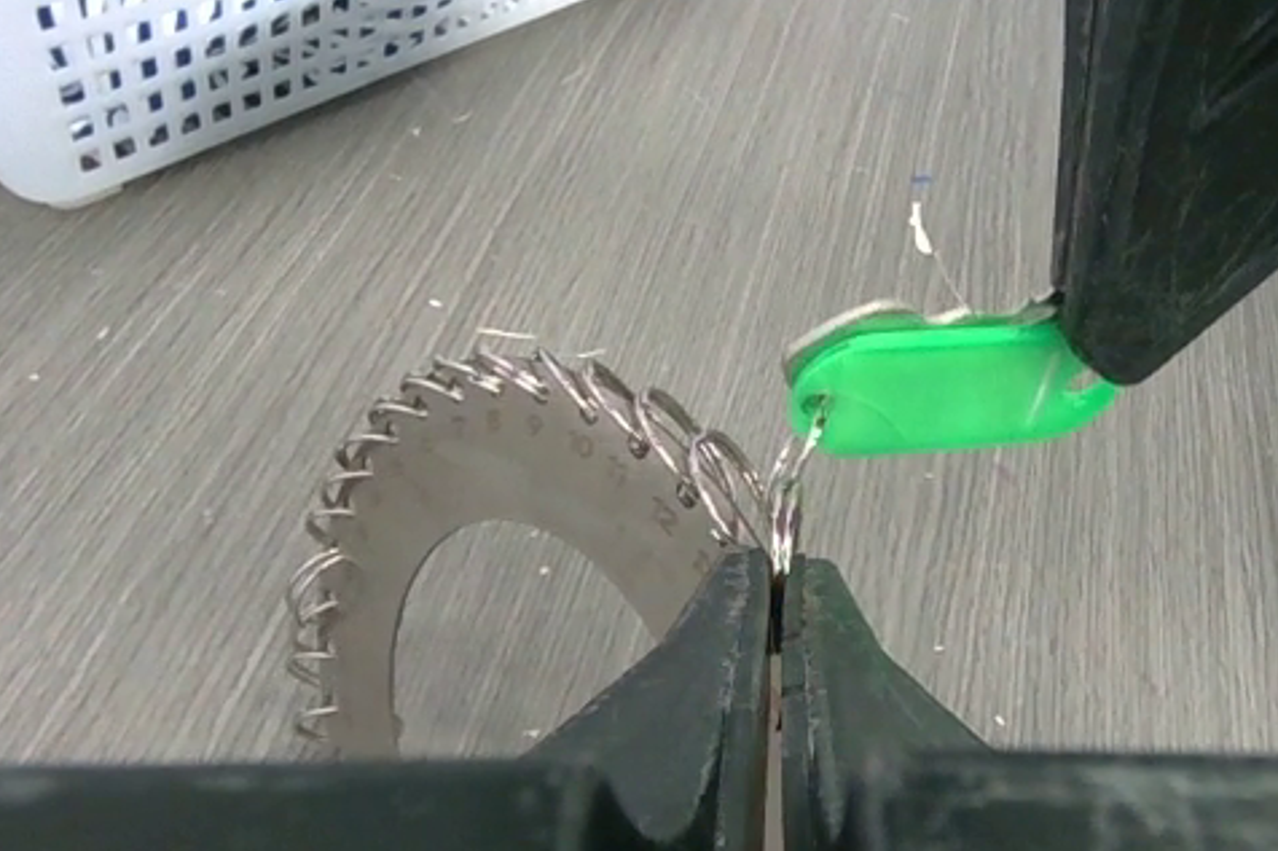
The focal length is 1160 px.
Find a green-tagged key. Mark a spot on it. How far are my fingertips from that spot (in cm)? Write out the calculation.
Where the fingertips would meet: at (772, 579), depth ≈ 14.9 cm
Green-tagged key: at (962, 379), depth ≈ 15.5 cm
Forward = object depth − fingertip depth = 15.5 − 14.9 = 0.6 cm
Right of the fingertips ≈ 2.5 cm
Down from the fingertips ≈ -2.6 cm
Distance = √(forward² + right² + down²) = √(0.6² + 2.5² + (-2.6)²) = 3.7 cm
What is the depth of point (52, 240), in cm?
34.6
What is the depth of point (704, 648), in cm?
10.7
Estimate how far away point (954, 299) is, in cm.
38.5
